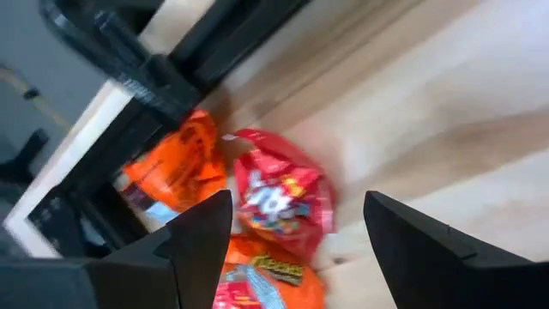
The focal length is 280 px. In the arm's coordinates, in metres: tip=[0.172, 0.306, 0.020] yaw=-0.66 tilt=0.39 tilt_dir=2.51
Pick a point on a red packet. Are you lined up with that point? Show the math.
Red packet: at (283, 197)
Spot straight below the gripper: (304, 201)
Offset right in the image: about -0.008 m
Offset up in the image: about 0.002 m
Image right, in the arm's axes = (cos(yaw), sin(yaw)) = (cos(-0.66), sin(-0.66)) = (0.790, -0.613)
Image up, in the arm's axes = (-sin(yaw), cos(yaw)) = (0.613, 0.790)
Move = offset right * image right + offset up * image up = -0.008 * (0.790, -0.613) + 0.002 * (0.613, 0.790) = (-0.005, 0.006) m
Target = tip + move = (0.172, 0.306) + (-0.005, 0.006) = (0.167, 0.312) m
Distance to move = sqrt((-0.005)^2 + 0.006^2) = 0.008 m
Lined up (within 0.02 m)? 0.008 < 0.02, so yes
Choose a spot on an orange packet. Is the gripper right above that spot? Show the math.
Orange packet: at (176, 172)
Spot straight below the gripper: (304, 201)
Offset right in the image: about -0.056 m
Offset up in the image: about 0.007 m
Image right, in the arm's axes = (cos(yaw), sin(yaw)) = (cos(-0.66), sin(-0.66)) = (0.790, -0.613)
Image up, in the arm's axes = (-sin(yaw), cos(yaw)) = (0.613, 0.790)
Move = offset right * image right + offset up * image up = -0.056 * (0.790, -0.613) + 0.007 * (0.613, 0.790) = (-0.040, 0.040) m
Target = tip + move = (0.172, 0.306) + (-0.040, 0.040) = (0.132, 0.346) m
Distance to move = sqrt((-0.040)^2 + 0.040^2) = 0.057 m
Lined up (within 0.02 m)? 0.057 >= 0.02, so no
